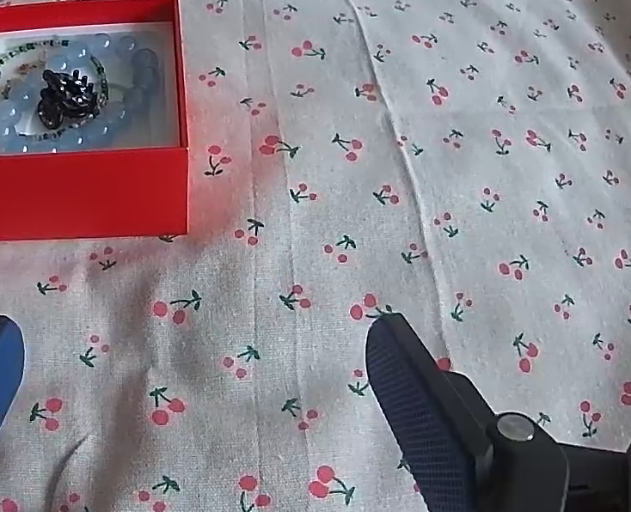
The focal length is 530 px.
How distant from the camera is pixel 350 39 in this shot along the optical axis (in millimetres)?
291

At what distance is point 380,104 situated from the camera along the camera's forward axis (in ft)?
0.901

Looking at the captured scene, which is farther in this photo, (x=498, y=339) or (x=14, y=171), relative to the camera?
(x=498, y=339)

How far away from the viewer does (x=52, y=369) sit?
18.4cm

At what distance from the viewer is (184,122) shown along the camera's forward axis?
0.178 metres

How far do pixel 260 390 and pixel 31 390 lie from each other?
0.288ft

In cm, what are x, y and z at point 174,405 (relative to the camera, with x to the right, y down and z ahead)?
(-5.0, 5.6, 18.6)

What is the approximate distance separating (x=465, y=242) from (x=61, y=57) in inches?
8.06

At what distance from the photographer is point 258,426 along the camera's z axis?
18.6cm

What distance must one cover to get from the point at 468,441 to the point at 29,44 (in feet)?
0.778

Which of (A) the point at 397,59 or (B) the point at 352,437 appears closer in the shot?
(B) the point at 352,437

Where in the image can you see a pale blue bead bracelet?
[17, 131]

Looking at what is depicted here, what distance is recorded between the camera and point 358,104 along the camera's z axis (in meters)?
0.272

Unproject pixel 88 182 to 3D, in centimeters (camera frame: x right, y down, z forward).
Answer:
(-8.2, -2.6, 17.8)

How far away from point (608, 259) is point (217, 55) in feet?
0.800

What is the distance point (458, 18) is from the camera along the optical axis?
33.0cm

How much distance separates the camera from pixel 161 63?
0.211 metres

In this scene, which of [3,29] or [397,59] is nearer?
[3,29]

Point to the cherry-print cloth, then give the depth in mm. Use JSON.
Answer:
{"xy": [430, 118], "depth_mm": 279}
